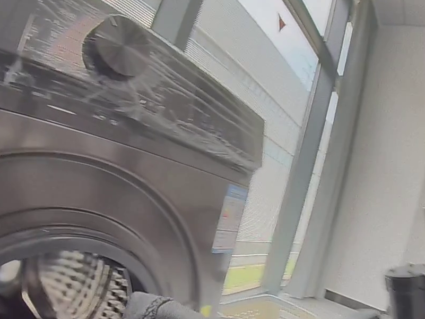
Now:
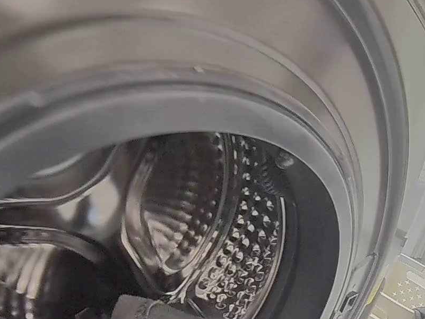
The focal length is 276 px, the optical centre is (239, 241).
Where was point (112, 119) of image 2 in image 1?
[14, 252]
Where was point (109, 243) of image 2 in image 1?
[12, 299]
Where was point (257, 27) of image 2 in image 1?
[71, 203]
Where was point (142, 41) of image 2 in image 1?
[23, 221]
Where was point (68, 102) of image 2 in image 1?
out of view
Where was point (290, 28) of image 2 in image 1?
[88, 199]
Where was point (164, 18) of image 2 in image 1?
[30, 211]
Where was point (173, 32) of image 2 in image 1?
[34, 215]
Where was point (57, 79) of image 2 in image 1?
out of view
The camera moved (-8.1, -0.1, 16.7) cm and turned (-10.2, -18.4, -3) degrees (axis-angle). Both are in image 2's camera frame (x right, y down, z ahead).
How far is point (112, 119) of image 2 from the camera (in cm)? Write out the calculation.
Match in image 1: (14, 252)
Lens distortion: too large to triangulate
Estimated depth ≈ 7.6 cm
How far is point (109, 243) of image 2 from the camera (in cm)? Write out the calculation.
Match in image 1: (12, 299)
Lens distortion: too large to triangulate
Estimated depth ≈ 38.4 cm
